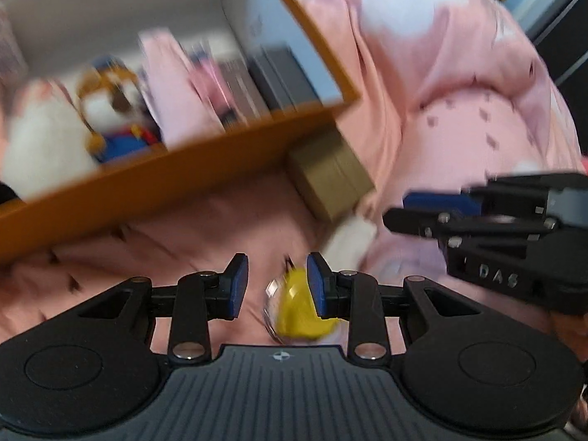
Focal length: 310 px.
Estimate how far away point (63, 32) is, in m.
0.233
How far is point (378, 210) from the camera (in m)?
0.265
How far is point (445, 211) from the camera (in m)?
0.152
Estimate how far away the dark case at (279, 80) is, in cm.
24.0
